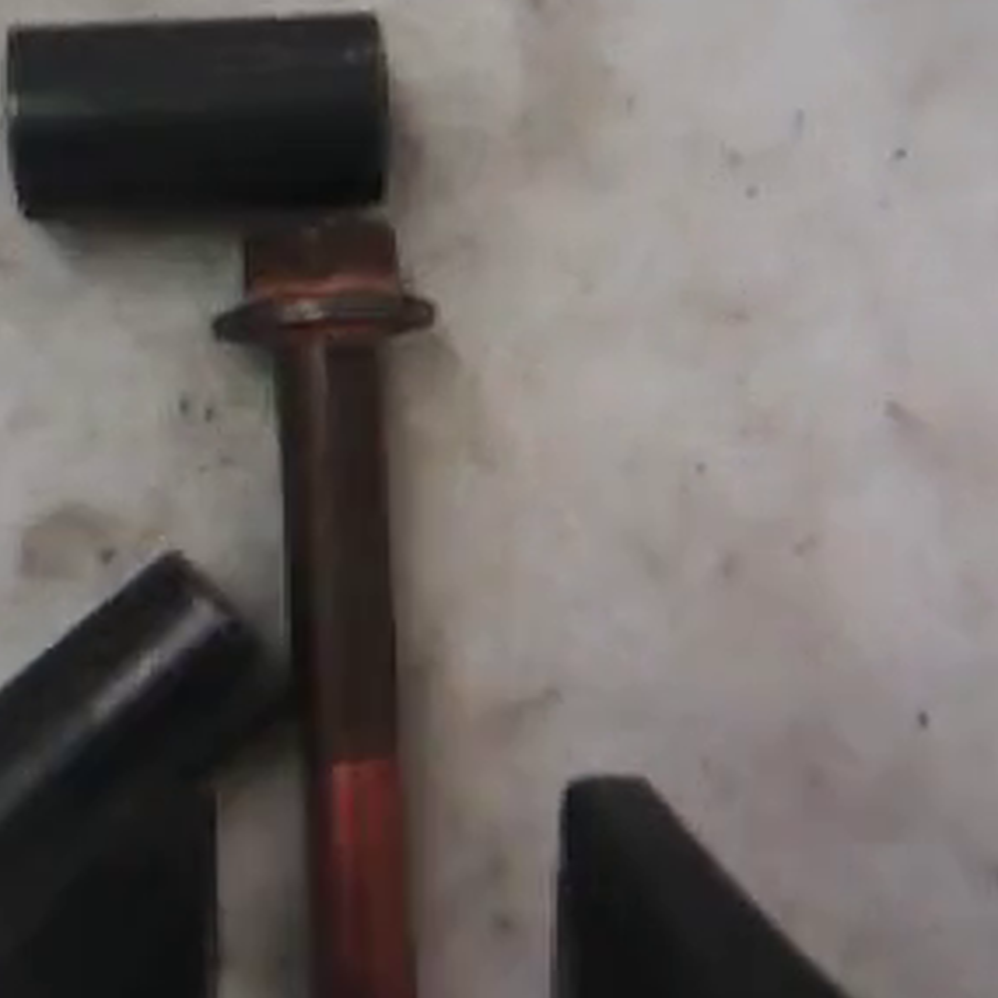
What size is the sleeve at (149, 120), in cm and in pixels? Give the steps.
Physical size ≈ 3.3 cm
Edge pixels: (10, 126), (388, 112)
Size in the image = √((388 - 10)² + (126 - 112)²) = 378 px
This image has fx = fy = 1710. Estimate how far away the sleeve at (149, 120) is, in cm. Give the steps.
Depth = focal length × physical size / size in the image = 1710 × 3.3 / 378 = 14.9 cm
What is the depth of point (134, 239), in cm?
16.5
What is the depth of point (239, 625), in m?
0.148
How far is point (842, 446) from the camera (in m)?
0.167
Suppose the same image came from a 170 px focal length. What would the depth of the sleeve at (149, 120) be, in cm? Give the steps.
Depth = focal length × physical size / size in the image = 170 × 3.3 / 378 = 1.5 cm
